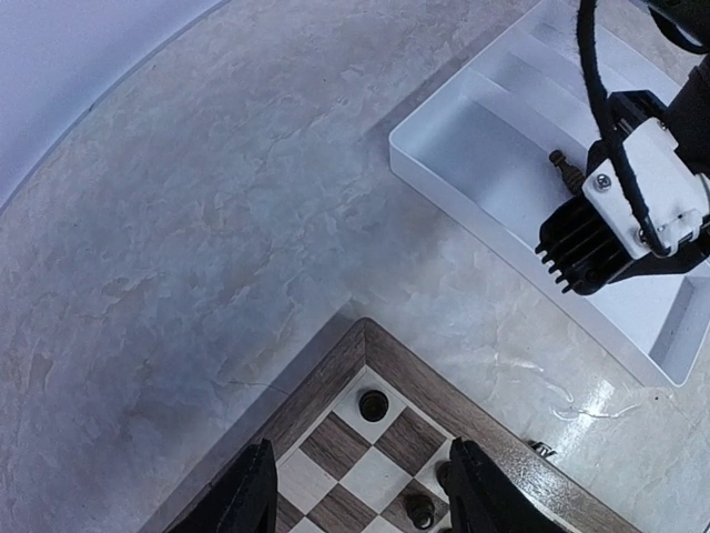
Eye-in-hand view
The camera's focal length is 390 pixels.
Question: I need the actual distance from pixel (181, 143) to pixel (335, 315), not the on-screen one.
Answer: ~8 in

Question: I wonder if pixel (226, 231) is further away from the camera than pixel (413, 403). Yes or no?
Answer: Yes

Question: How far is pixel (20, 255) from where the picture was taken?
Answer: ~11 in

